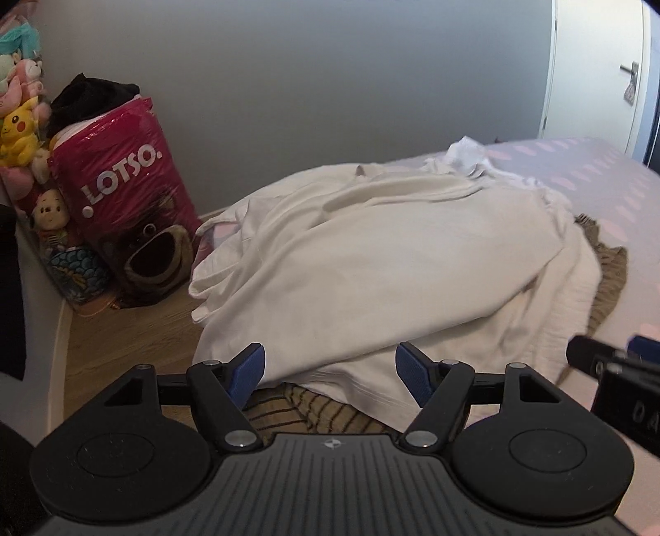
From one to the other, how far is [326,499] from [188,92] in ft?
4.09

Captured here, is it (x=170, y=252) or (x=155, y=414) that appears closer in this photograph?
(x=155, y=414)

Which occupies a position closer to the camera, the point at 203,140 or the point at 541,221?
the point at 541,221

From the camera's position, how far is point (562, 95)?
5.076ft

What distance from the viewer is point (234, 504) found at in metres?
0.04

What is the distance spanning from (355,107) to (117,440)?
1.44 metres

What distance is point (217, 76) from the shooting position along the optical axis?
3.013 ft

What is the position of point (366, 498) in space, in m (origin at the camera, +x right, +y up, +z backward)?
(0.006, -0.040, -0.044)

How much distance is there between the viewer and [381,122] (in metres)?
1.34

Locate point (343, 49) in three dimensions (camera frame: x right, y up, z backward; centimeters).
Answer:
(4.9, 95.2, -103.7)

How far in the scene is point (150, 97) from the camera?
84.0cm

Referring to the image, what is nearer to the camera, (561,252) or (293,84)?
(561,252)

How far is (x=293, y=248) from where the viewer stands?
256 mm

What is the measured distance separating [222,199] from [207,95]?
1.531 ft

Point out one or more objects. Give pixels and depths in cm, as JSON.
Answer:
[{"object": "brown striped garment", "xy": [313, 407], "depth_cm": 21.2}, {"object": "pink LOTSO bag", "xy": [123, 197], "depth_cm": 73.5}, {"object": "smooth cream garment", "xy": [392, 263], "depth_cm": 23.4}]

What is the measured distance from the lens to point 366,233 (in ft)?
0.83

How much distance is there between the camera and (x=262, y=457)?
54 mm

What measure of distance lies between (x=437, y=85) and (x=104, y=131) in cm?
150.0
